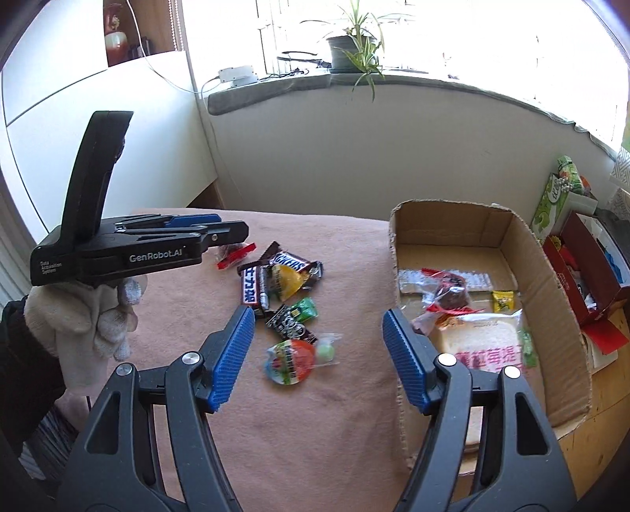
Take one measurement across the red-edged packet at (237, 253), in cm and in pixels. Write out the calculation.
Actual size ≈ 5.5 cm
Edge pixels: (216, 265), (255, 244)
Size in pixels = √((255 - 216)² + (265 - 244)²) = 44 px
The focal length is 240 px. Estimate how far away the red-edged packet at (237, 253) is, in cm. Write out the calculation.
Depth = focal length × actual size / size in pixels = 240 × 5.5 / 44 = 30.0 cm
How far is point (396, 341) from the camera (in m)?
0.092
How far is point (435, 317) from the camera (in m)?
0.172
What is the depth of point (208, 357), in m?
0.075
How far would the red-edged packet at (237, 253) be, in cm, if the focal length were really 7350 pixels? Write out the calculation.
Depth = focal length × actual size / size in pixels = 7350 × 5.5 / 44 = 918.8 cm
